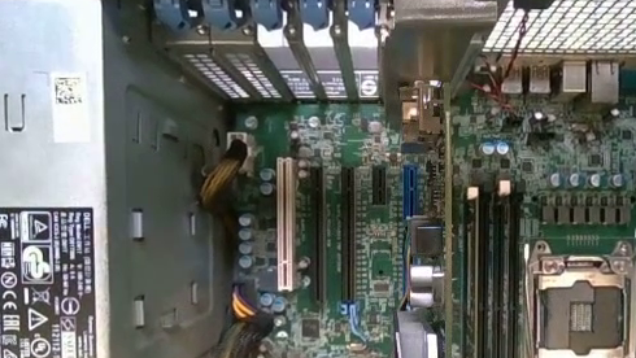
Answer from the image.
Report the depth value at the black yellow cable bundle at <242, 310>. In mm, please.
309 millimeters
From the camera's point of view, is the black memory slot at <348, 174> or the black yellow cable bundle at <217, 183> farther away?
the black memory slot
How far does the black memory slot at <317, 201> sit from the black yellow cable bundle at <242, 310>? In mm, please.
85 millimeters
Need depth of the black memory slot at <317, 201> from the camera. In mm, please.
336 millimeters
